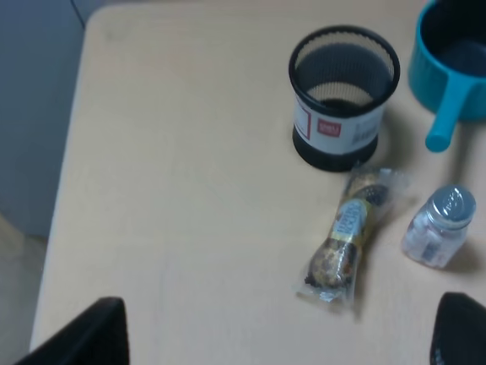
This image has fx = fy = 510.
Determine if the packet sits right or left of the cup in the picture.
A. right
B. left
B

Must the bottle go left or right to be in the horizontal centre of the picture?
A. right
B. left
B

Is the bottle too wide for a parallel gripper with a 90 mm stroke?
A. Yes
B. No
B

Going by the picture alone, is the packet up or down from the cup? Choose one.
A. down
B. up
A

